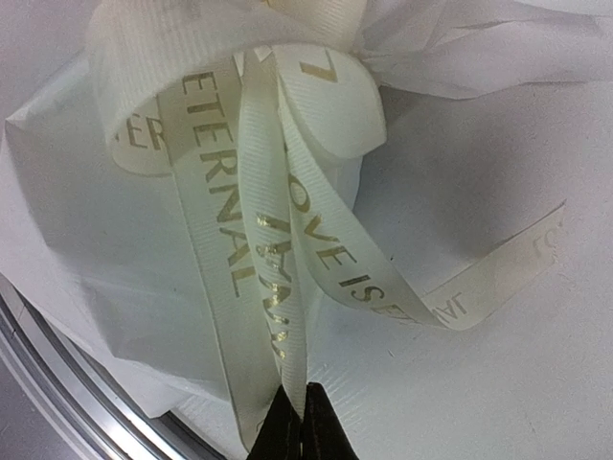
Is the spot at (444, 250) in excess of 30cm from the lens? No.
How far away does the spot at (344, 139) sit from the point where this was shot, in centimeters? 9.2cm.
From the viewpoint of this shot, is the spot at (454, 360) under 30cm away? Yes.
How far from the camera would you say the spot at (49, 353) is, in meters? 0.159m.
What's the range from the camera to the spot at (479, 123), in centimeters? 13.0cm.
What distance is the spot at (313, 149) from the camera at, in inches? 3.6in.
